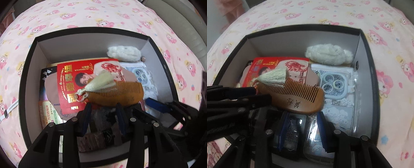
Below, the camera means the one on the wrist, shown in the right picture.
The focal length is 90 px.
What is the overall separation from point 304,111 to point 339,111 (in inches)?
2.05

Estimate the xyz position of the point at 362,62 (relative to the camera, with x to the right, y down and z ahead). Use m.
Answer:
(0.095, -0.040, 0.152)

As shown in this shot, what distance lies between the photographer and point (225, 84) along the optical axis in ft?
0.54

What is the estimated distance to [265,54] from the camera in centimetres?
26.4

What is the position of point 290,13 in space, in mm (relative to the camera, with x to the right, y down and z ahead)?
(-101, -388, 407)

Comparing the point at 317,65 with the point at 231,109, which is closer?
the point at 231,109

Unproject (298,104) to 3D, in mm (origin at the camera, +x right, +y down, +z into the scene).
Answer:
(-17, 31, 138)

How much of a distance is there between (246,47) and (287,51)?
5.02 inches

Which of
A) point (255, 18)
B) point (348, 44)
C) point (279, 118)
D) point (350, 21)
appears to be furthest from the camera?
point (255, 18)

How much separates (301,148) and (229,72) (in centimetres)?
23.9

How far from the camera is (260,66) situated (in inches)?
7.47

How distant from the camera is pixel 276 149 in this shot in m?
0.06

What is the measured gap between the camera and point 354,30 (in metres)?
0.15

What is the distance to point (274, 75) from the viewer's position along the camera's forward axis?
0.16 m

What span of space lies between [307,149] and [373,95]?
0.12 m

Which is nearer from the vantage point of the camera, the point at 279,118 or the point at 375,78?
the point at 375,78

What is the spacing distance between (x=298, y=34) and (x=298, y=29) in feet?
0.04

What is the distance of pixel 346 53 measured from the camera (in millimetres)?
182

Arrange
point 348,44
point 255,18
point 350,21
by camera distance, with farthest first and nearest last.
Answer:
point 255,18, point 350,21, point 348,44

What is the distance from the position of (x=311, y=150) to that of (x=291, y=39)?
227mm

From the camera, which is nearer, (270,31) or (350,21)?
(270,31)

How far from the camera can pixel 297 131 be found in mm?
127

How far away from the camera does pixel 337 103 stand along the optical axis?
14.2cm
